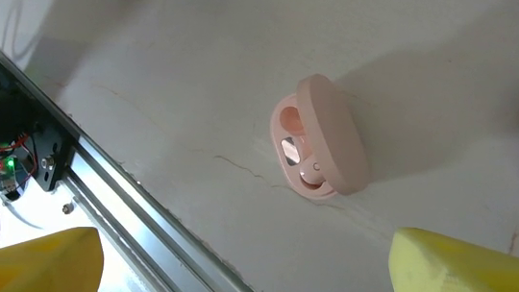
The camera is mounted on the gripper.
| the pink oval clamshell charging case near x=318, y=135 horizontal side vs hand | Right. |
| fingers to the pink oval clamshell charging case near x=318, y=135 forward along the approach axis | 7 cm. |
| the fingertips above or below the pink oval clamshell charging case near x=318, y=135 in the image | Below. |
